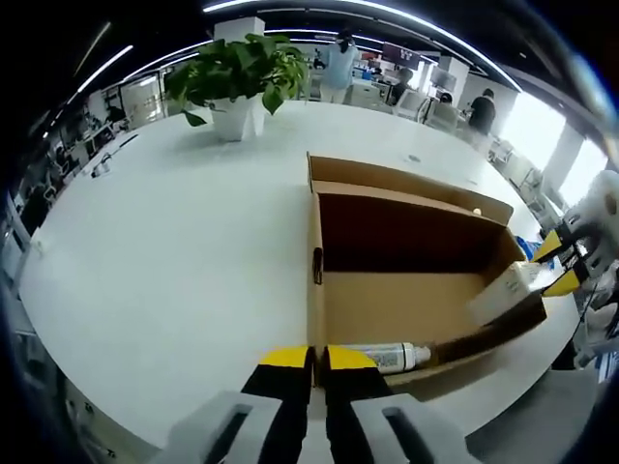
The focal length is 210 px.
Q1. What distance separates the surface at (229, 258) from the camera (m)? Tell me briefly.
A1. Close to 0.236 m.

Q2. So how far away from us is the surface at (160, 220) in this picture (m)? Tell me briefly.
A2. Roughly 0.261 m from the viewpoint.

Q3. Give me the depth of the surface at (353, 90). Give it in m. Tell me briefly.
A3. About 2.084 m from the camera.

Q4. Need the closer of the surface at (280, 145) and the surface at (369, 297) to the camera. Tell me briefly.
A4. Should be the surface at (369, 297).

Q5. Estimate, in the real 3D scene, the distance from the surface at (191, 378) to the surface at (353, 90). Give it in m. Answer in a sentence.
A5. That's roughly 3.068 m.

